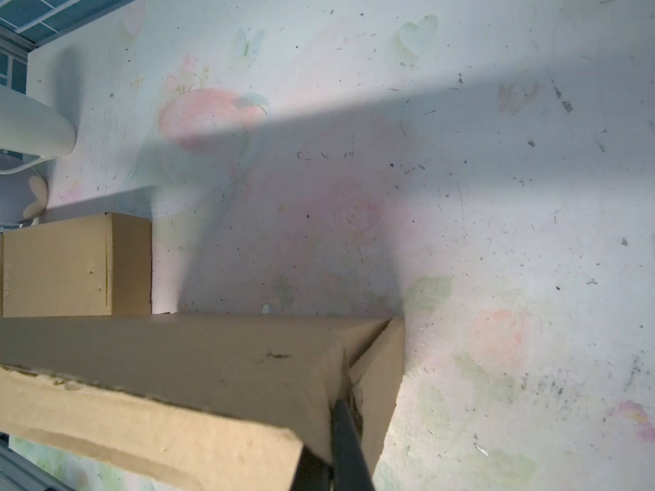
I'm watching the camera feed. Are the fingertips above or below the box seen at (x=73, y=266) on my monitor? below
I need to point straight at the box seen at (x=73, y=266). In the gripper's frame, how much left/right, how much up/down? 327mm left and 85mm down
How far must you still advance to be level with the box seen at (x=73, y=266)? 259mm
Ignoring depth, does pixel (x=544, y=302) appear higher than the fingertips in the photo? yes
